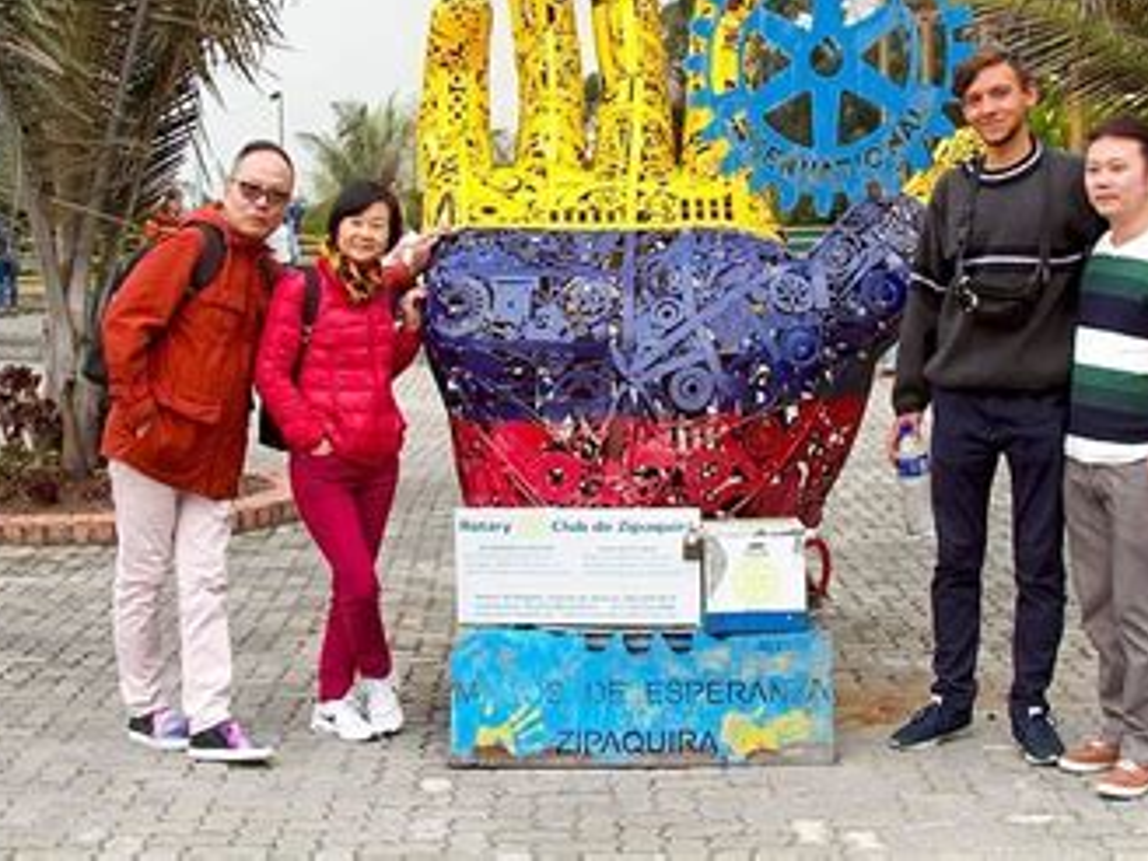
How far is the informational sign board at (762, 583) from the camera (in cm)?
487.3
